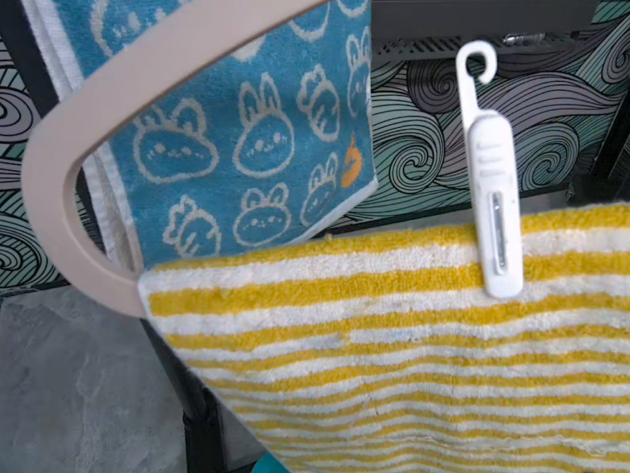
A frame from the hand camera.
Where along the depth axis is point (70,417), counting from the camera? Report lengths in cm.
~55.5 centimeters
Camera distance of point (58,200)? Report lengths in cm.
~16.9 centimeters
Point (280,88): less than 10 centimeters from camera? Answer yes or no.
No
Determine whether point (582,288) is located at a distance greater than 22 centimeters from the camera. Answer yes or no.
No
